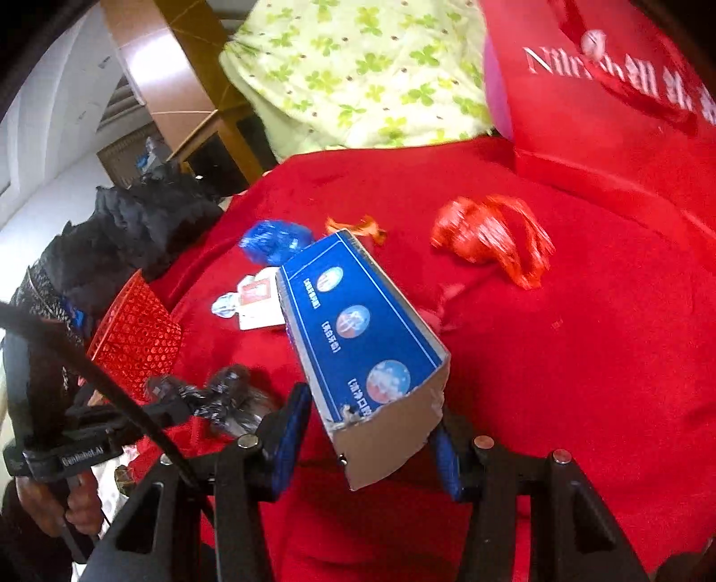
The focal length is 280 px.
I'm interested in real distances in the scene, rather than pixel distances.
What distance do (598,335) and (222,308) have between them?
1.463 ft

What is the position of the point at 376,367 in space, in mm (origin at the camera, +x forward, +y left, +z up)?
(81, -4, -15)

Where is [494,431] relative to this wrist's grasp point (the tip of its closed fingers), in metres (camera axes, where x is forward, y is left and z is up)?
(0.011, -0.078, -0.033)

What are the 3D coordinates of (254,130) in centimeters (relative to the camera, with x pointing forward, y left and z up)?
(92.7, 46.9, 80.5)

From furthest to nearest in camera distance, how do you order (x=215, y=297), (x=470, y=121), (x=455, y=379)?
(x=470, y=121), (x=215, y=297), (x=455, y=379)

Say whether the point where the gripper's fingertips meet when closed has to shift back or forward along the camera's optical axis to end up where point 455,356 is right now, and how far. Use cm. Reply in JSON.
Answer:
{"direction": "forward", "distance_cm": 5.7}

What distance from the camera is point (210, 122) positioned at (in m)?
0.774

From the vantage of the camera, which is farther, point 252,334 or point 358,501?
point 252,334

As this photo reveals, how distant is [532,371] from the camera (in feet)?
0.502

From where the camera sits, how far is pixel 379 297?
9.9 centimetres

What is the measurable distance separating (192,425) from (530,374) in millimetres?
343

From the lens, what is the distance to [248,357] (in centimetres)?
29.1

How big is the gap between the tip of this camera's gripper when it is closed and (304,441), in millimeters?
91

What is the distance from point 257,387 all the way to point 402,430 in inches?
8.25

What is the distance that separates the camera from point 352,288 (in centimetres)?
10.6

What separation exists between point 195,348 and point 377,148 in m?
0.677

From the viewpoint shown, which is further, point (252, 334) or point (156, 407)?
point (252, 334)

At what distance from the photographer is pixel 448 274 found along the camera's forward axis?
0.244m

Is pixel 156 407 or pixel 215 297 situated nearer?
pixel 156 407

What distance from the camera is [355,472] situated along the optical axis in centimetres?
8.7

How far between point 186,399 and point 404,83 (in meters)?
1.011

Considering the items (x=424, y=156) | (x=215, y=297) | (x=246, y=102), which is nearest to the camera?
(x=215, y=297)

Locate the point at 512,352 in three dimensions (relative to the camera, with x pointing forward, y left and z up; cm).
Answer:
(16.9, -10.3, -2.5)

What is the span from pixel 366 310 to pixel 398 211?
31.3 centimetres

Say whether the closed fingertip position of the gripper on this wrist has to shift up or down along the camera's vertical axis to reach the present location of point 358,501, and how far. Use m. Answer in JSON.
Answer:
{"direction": "down", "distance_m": 0.076}

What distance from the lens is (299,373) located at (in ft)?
0.789

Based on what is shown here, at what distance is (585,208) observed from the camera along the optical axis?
22.7 centimetres
